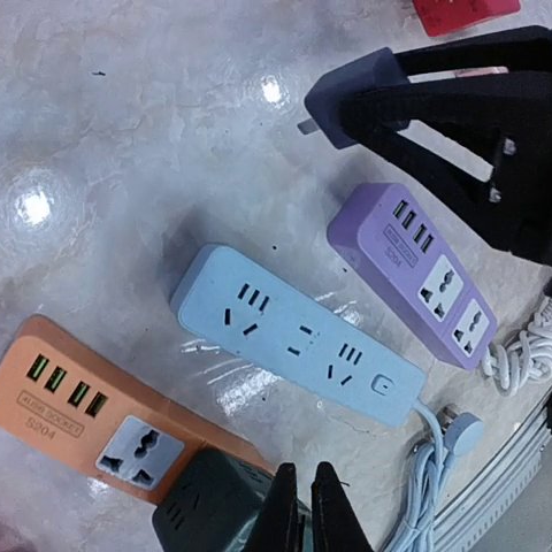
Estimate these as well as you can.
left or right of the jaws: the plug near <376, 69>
right
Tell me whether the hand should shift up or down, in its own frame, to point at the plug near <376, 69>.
up
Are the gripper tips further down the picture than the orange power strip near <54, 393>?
yep
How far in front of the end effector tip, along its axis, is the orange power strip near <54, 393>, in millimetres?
51 millimetres
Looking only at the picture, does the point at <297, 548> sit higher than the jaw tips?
nope
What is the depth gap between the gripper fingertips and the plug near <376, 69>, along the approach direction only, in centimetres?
9.5 centimetres
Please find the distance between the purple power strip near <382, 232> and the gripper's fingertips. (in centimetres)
15.8 centimetres
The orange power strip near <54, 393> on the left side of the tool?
yep
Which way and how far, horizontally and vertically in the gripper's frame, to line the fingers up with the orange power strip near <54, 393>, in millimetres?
108 millimetres to the left; 25 millimetres down
